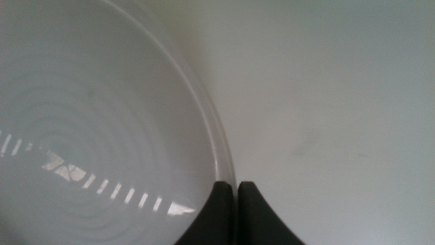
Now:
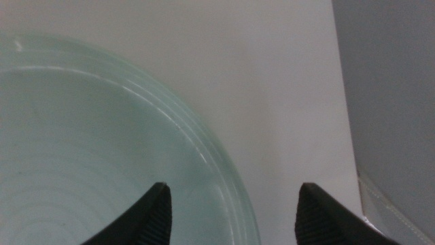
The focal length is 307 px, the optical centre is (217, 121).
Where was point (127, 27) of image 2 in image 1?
out of view
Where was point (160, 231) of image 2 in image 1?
on the gripper
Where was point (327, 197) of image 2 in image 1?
on the gripper
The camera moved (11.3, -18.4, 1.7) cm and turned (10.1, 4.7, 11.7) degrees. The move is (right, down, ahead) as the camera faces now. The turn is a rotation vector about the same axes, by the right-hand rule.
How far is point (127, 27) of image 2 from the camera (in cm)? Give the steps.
Match in image 1: out of view, so can't triangulate
Depth ≈ 14.7 cm
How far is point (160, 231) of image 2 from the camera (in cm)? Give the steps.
Match in image 1: it moves with the camera, so can't triangulate
Depth ≈ 10.1 cm
